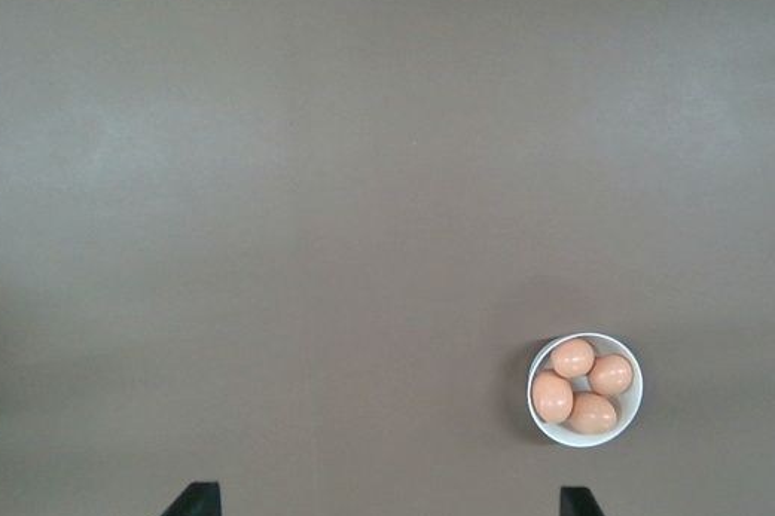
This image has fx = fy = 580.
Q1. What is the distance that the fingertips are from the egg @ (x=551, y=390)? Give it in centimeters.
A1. 43.4 centimeters

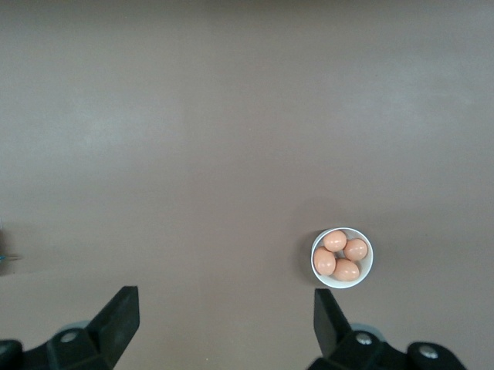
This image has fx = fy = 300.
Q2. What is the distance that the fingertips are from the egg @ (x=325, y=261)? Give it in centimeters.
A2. 43.2 centimeters

